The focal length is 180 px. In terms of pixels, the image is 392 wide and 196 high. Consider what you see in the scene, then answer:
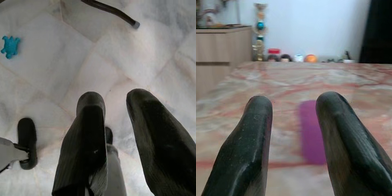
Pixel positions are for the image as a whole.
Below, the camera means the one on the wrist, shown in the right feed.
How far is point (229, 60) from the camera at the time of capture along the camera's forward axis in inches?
37.86

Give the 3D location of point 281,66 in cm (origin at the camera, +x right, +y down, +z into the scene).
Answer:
(-6.4, -15.3, 87.7)

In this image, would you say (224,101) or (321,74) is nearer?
(224,101)

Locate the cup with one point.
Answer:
(311, 131)

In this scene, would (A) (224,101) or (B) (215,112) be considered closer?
(B) (215,112)

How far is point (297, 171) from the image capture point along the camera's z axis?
262mm

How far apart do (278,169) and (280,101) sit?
244mm

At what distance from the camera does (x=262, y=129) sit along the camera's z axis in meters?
0.069

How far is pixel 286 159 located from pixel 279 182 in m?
0.045

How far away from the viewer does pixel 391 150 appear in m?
0.317

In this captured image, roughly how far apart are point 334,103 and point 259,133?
1.76 inches

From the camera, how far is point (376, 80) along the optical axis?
70.1cm

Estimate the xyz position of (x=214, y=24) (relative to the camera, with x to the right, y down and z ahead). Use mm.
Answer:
(-544, -501, 1181)

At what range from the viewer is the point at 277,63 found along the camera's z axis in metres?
0.921

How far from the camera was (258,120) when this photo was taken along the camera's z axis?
0.073m

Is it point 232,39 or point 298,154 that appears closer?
point 298,154

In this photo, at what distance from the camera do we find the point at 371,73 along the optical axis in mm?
821

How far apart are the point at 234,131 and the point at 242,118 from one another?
0.46 inches
